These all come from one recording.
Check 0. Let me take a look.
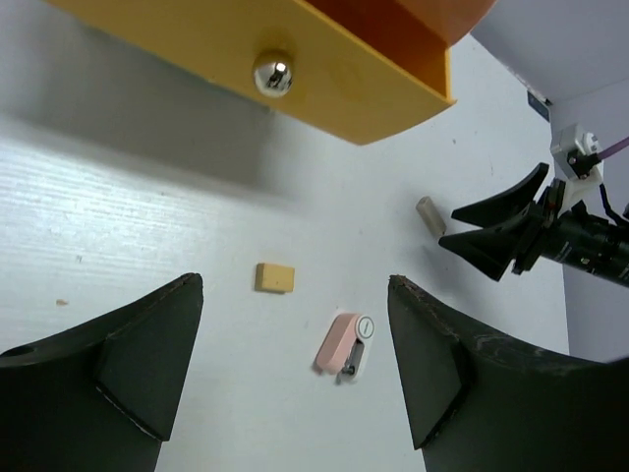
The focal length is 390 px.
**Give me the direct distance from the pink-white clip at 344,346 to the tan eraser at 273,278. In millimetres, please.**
~95 millimetres

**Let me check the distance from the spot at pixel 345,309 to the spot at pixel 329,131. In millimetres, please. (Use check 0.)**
~194 millimetres

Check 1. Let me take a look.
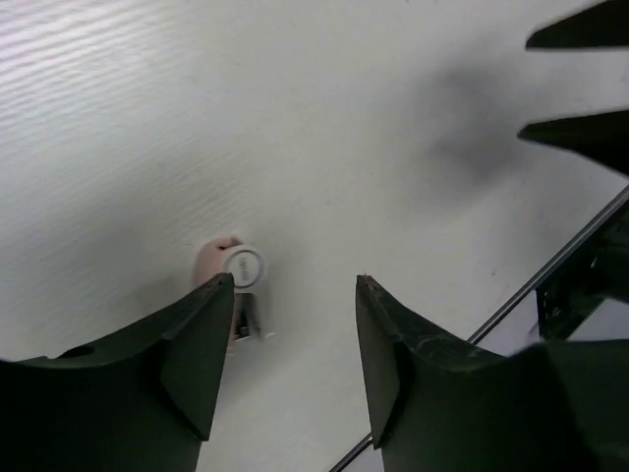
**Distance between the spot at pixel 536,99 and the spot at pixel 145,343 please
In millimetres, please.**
~383 millimetres

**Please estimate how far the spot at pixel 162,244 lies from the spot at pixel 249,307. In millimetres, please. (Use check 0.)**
~89 millimetres

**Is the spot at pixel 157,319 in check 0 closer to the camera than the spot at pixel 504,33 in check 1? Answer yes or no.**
yes

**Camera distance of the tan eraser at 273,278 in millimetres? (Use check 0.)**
~333 millimetres

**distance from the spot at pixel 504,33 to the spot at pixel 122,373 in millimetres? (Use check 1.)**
~357 millimetres

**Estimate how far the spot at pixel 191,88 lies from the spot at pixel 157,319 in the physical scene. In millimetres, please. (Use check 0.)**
~266 millimetres

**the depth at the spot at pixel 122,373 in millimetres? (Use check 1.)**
~63 millimetres

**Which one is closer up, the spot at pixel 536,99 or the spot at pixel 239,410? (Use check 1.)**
the spot at pixel 239,410

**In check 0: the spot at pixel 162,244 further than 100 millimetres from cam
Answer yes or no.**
yes

